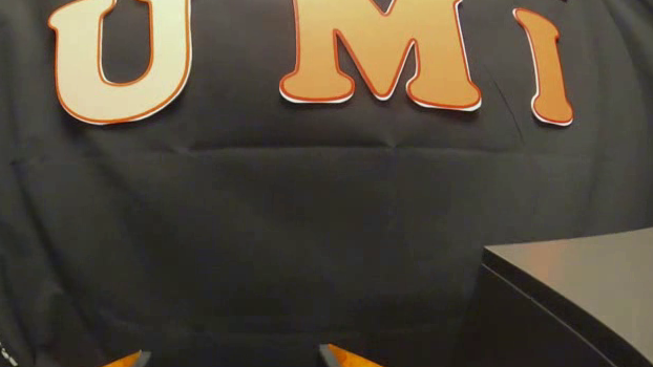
How much distance separates the camera from the spot at pixel (397, 216)? Reply in plain English. -> Approximately 24 inches.
Which object, the spot at pixel (113, 110) or the spot at pixel (462, 285), has more distance to the camera? Reply in plain English. -> Looks like the spot at pixel (462, 285).
Give me the range from the camera to the spot at pixel (82, 258). Reply in plain English. -> It's about 22 inches away.
What's the distance from my viewpoint to the spot at pixel (437, 63)? Reply in plain English. -> About 23 inches from the camera.
Check: the spot at pixel (79, 136) nearer than 50 inches to camera? Reply YES or NO. -> YES
Calculate the distance from the spot at pixel (397, 216) to the spot at pixel (82, 258). Reply in plain English. -> roughly 25 inches
The spot at pixel (166, 258) is how far from the camera? Reply in plain English. -> It's 23 inches away.
